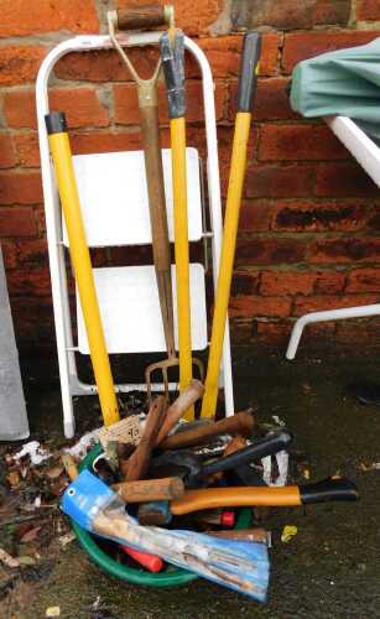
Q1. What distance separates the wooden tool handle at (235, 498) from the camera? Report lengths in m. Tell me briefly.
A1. Depth: 1.16 m.

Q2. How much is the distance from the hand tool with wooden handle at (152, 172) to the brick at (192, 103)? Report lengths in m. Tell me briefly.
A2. approx 0.25 m

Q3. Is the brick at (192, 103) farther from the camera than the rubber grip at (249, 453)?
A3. yep

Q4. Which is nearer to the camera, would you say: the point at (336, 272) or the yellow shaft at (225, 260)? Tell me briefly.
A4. The closer one is the yellow shaft at (225, 260).

